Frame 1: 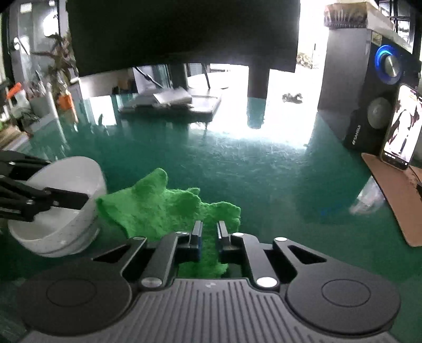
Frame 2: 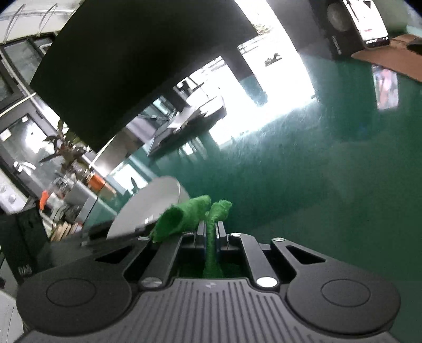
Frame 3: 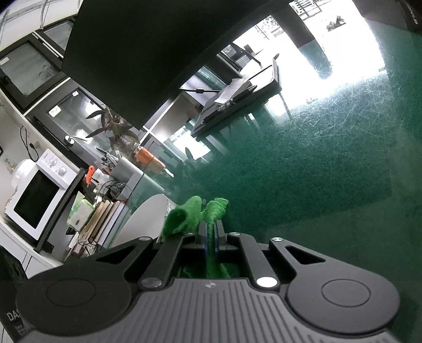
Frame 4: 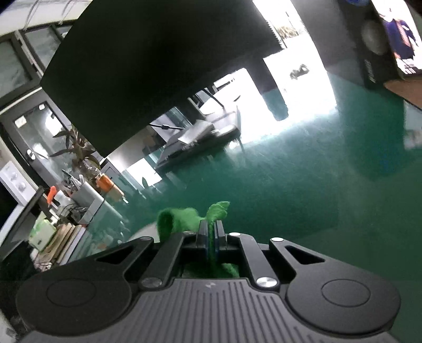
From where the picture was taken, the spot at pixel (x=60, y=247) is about 394 mm away.
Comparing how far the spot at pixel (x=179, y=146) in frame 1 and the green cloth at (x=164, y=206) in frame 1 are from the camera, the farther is the spot at pixel (x=179, y=146) in frame 1.
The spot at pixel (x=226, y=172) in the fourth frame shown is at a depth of 281 mm.
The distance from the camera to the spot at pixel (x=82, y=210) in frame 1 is 124 mm.
